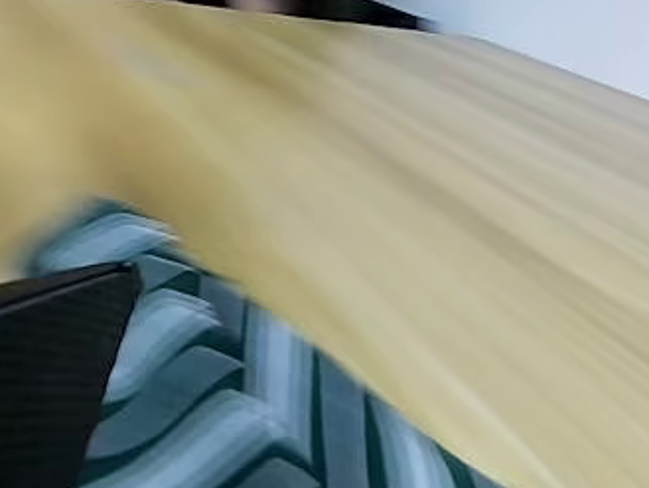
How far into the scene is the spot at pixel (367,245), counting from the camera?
13.6 inches
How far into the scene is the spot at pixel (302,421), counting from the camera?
8.4 inches
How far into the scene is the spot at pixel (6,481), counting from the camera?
2.9 inches
